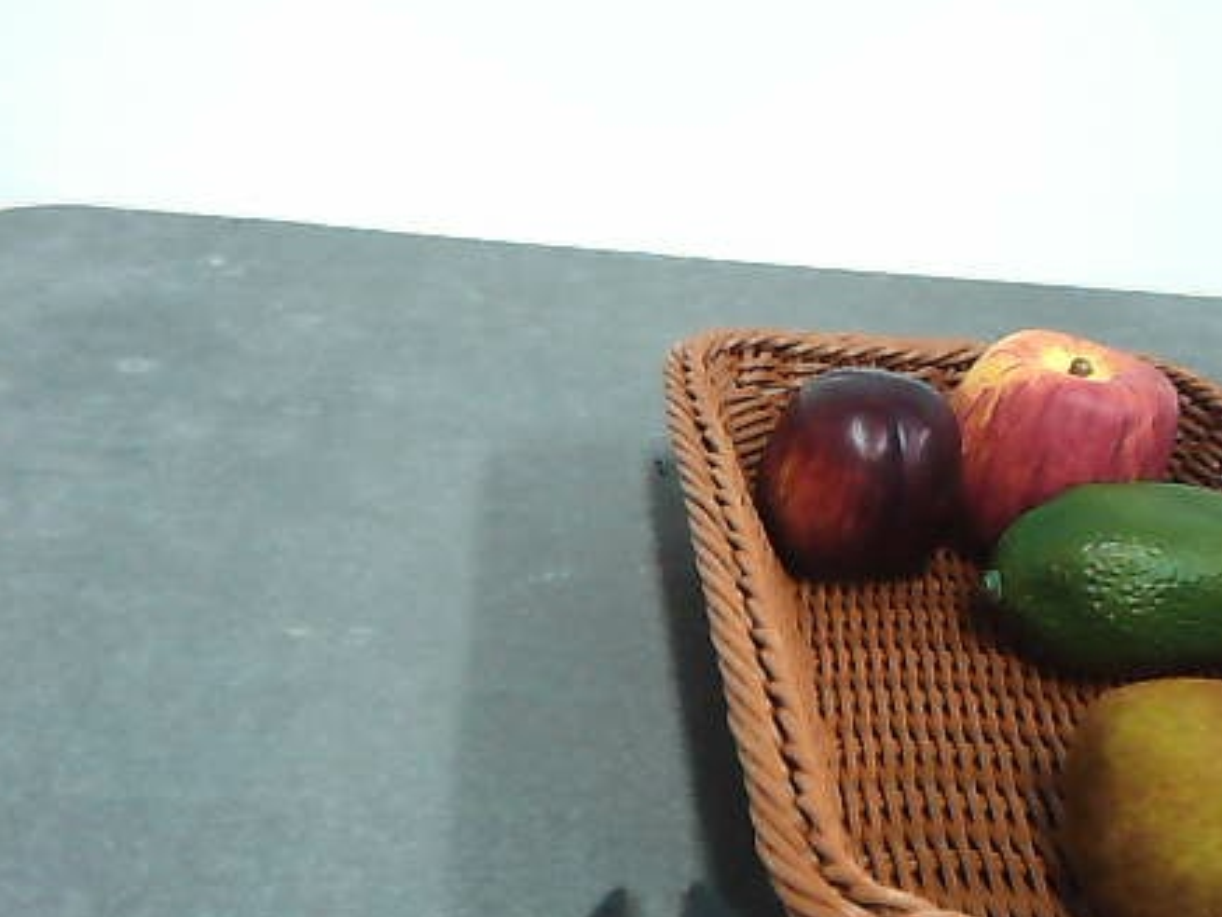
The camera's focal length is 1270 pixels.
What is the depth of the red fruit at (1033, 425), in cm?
37.9
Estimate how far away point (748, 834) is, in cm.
30.9
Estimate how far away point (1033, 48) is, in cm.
66.9
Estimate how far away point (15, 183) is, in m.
0.66
